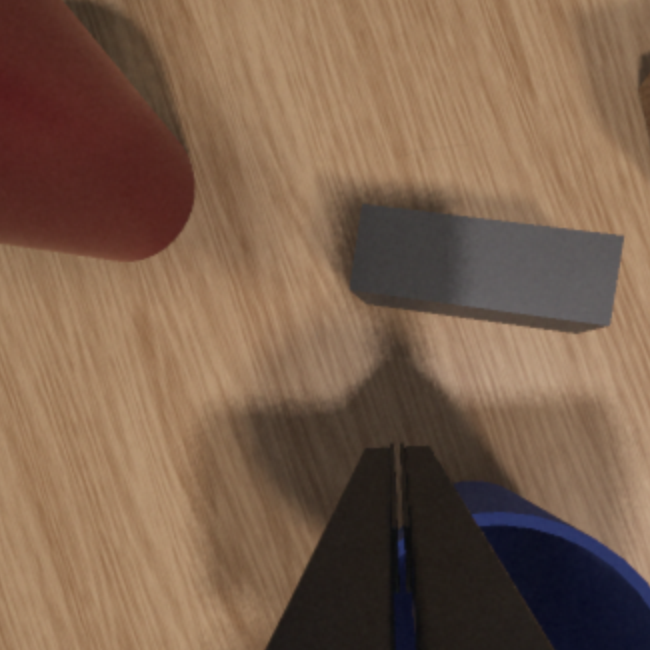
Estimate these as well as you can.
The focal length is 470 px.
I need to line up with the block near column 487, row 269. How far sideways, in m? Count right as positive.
+0.031

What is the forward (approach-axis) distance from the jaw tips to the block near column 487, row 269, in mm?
76

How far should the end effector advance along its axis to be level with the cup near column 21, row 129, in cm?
4.8

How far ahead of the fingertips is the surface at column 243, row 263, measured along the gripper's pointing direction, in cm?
12.5

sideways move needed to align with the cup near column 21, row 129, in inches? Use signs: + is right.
-3.5

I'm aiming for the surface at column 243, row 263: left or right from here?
left

